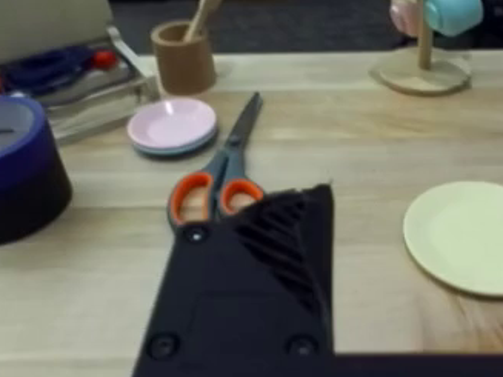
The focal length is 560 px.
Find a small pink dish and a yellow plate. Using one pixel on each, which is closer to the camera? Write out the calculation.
Small pink dish: at (174, 122), depth ≈ 52.9 cm
Yellow plate: at (485, 237), depth ≈ 41.0 cm
Comparison: 41.0 < 52.9
Closer: yellow plate
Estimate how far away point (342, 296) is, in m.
0.373
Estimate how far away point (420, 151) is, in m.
0.502
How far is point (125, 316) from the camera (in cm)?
36.2
